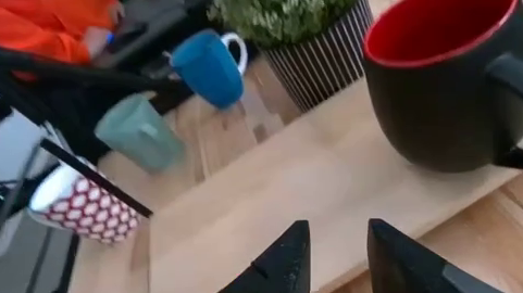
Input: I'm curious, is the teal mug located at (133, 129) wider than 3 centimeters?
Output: yes
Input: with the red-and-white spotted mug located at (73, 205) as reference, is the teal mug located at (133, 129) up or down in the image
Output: up
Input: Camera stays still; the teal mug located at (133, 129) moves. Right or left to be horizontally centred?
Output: right
